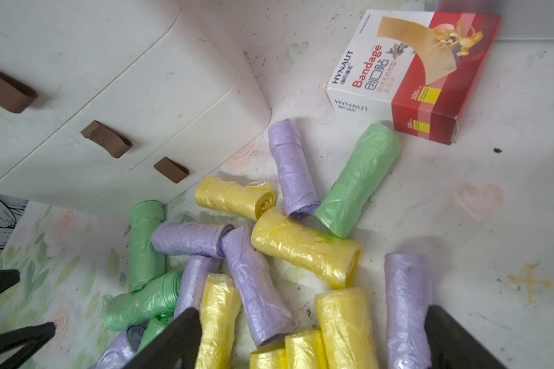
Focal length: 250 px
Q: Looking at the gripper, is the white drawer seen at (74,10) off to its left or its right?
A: Left
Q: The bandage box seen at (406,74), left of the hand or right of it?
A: Right
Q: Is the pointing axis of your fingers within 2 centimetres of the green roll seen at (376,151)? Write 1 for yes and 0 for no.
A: 0
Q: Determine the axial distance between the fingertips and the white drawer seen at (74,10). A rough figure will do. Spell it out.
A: Fourteen centimetres
